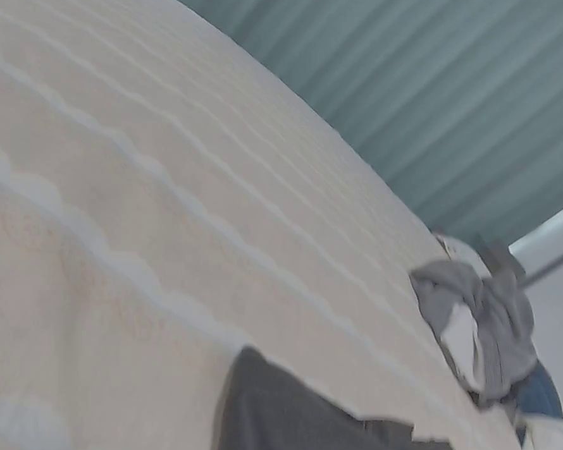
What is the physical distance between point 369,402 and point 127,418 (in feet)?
0.521

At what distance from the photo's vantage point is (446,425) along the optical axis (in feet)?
0.841

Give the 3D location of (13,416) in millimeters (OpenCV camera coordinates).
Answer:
(-72, 47, 59)

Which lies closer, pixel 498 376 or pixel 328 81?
pixel 498 376

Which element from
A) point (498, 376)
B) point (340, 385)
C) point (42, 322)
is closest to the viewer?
point (42, 322)

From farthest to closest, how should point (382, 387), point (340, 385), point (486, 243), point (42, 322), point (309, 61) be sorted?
point (486, 243) > point (309, 61) > point (382, 387) > point (340, 385) > point (42, 322)

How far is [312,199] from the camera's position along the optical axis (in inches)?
15.01

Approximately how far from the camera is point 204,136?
0.926 ft

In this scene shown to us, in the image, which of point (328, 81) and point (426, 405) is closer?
point (426, 405)

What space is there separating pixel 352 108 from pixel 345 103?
38mm

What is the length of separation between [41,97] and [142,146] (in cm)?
7.0

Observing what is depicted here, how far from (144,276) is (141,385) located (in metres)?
0.050

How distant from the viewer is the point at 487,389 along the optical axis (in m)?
0.353

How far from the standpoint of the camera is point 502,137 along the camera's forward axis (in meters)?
1.432

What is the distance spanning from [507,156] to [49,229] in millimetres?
1817

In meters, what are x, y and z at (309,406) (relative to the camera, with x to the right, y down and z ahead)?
(0.014, 0.077, 0.128)

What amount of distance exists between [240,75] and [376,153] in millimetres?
1053

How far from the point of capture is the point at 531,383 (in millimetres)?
505

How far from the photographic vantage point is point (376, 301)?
31.5 centimetres

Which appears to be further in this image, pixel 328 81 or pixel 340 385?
pixel 328 81

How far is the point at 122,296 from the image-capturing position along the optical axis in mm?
116

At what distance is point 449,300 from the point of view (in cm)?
44.3

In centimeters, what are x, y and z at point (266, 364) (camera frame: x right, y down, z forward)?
(-0.6, 6.2, 13.9)
